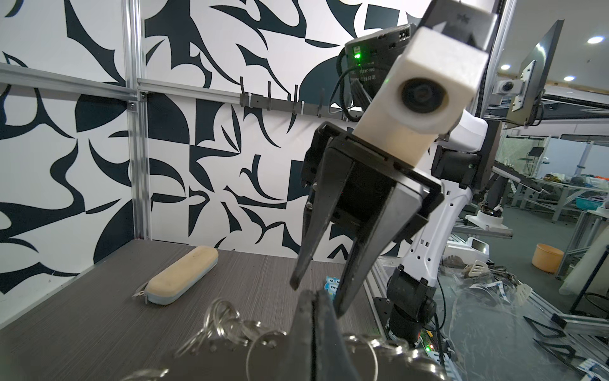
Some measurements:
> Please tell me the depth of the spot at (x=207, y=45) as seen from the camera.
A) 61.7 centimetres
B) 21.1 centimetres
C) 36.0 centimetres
A
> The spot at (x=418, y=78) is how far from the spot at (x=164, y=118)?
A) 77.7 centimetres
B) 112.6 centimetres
A
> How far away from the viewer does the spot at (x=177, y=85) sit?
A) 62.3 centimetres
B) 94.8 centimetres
A
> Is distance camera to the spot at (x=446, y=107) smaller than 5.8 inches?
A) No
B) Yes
B
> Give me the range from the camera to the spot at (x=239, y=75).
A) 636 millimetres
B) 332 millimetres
A
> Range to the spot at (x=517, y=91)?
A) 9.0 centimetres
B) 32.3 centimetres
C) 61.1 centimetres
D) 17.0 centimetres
C
